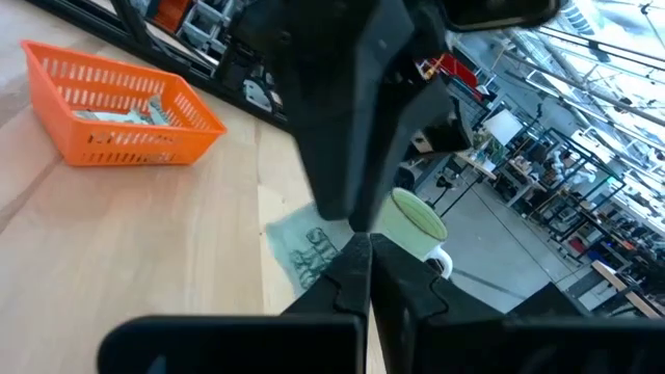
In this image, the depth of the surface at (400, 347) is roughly 71 millimetres.
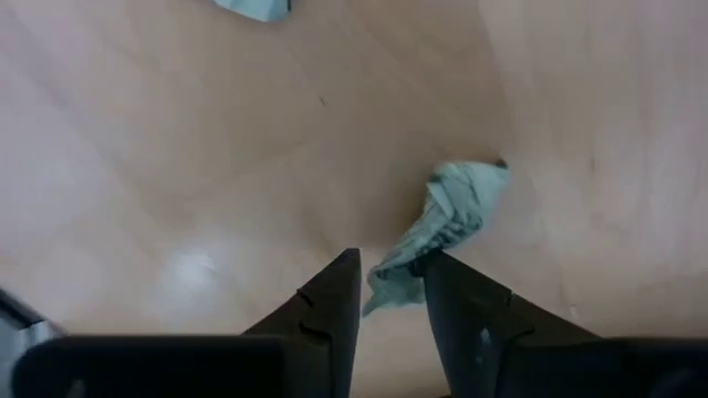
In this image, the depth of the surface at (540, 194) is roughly 106 millimetres.
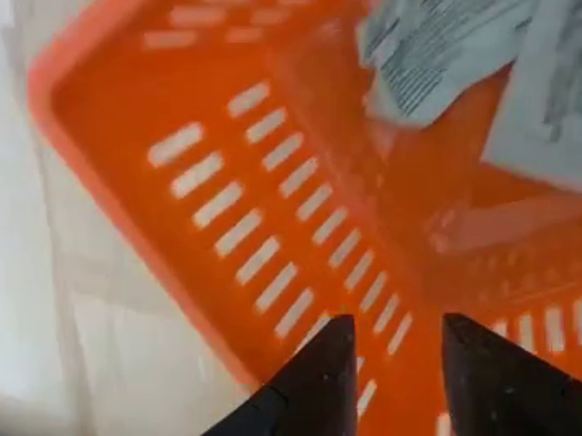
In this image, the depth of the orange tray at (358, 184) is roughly 132 millimetres.
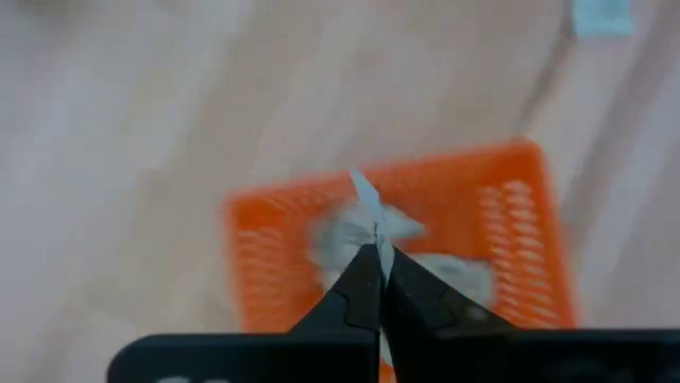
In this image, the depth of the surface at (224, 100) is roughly 220 millimetres.
